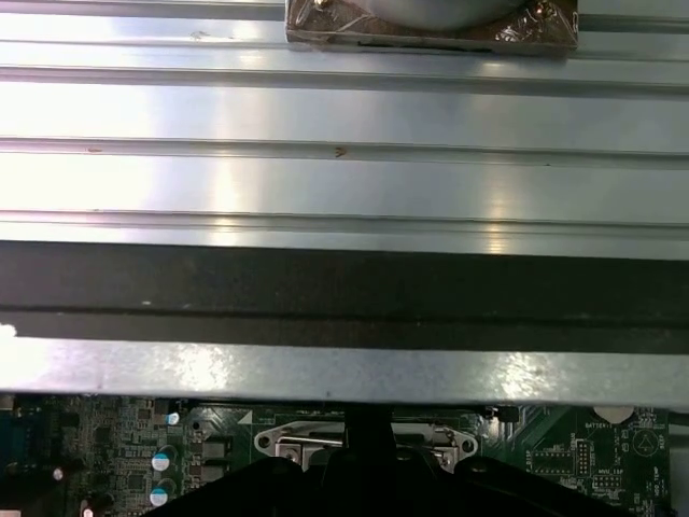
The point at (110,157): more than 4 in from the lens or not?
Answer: yes
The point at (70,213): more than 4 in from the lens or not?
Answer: yes
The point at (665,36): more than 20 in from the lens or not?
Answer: no
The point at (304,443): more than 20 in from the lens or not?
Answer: no
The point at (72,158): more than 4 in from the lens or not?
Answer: yes
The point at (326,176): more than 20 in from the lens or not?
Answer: no
